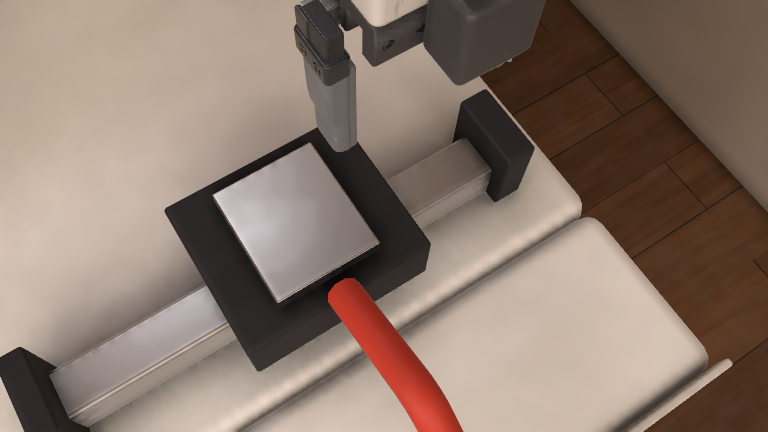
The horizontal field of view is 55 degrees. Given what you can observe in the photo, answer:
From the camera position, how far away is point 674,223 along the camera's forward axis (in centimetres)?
146.7

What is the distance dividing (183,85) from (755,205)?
1331mm

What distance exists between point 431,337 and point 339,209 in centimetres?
10.7

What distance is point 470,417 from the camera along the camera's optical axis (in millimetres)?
417

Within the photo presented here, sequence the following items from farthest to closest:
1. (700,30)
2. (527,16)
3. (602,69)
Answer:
(602,69)
(700,30)
(527,16)

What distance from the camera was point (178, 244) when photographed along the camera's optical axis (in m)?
0.456

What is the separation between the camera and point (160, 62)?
0.512 metres

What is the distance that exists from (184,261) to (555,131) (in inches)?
47.96

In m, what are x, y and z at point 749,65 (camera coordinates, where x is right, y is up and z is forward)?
(0.666, 0.274, 1.332)

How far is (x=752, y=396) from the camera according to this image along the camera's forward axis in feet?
4.358

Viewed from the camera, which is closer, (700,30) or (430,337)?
(430,337)

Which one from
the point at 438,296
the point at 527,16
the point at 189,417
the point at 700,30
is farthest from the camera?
the point at 700,30

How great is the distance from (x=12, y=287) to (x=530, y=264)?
31.7cm

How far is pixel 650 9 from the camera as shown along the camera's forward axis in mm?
1481

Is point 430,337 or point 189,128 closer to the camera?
point 430,337

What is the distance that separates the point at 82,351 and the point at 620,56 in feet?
4.798

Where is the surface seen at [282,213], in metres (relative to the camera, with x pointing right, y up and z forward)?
(-0.052, 0.001, 0.378)

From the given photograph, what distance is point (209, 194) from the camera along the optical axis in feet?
1.287

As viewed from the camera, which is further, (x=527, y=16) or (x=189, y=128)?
(x=189, y=128)

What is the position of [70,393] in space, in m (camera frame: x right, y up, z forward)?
(-0.166, -0.094, 0.388)

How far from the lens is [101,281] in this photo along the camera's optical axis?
1.460 ft

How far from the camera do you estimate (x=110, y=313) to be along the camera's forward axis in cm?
43.7

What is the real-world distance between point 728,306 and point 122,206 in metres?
1.257
